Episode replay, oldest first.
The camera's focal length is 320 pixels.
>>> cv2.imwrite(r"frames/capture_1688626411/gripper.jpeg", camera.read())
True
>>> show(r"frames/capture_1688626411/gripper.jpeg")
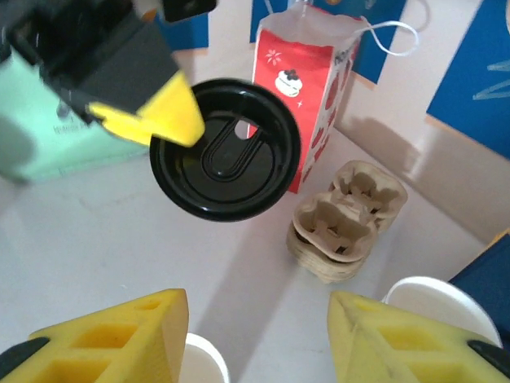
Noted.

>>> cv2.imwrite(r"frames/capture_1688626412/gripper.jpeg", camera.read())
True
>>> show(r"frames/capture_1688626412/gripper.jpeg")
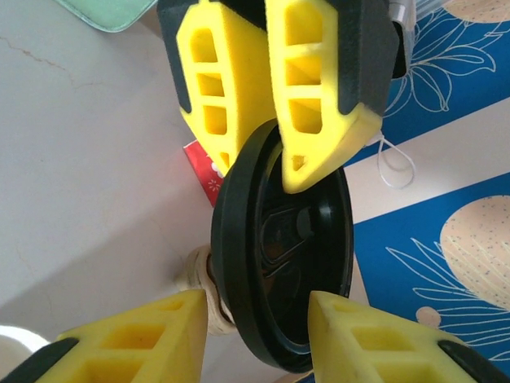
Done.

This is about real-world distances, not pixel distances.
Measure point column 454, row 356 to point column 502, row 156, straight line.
It comes to 591 millimeters.
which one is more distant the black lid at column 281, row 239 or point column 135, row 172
Point column 135, row 172 is farther.
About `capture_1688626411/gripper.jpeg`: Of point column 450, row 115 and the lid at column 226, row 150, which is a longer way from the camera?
Point column 450, row 115 is more distant.
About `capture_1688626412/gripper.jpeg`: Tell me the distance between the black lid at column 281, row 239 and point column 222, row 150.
About 41 millimeters, straight-line.
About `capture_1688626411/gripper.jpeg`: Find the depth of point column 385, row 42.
The camera is 614 millimeters from point column 385, row 42.
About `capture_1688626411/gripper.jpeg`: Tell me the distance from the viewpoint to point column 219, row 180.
That's 198 millimeters.
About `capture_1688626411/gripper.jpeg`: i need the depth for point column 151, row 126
Approximately 174 millimeters.
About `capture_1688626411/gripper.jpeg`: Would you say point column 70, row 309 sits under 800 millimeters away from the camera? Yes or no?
Yes
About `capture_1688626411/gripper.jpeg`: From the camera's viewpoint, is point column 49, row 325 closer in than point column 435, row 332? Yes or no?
No
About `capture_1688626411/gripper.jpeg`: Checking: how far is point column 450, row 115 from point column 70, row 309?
I get 649 millimeters.
